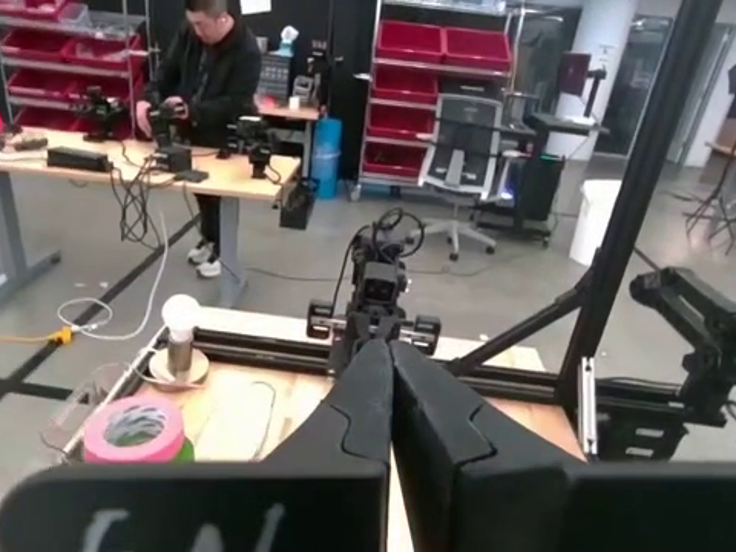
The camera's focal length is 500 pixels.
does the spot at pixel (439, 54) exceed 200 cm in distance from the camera Yep.
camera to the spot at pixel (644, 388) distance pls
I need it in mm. The camera is 925 mm from the spot at pixel (644, 388).
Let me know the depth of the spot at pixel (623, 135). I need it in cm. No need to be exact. 373 cm or so.
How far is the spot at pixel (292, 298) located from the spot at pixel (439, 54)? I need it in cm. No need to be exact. 245 cm or so.
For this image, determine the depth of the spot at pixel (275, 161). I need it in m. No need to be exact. Estimated at 2.49 m.
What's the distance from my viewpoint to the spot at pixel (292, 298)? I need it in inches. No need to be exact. Its depth is about 113 in.
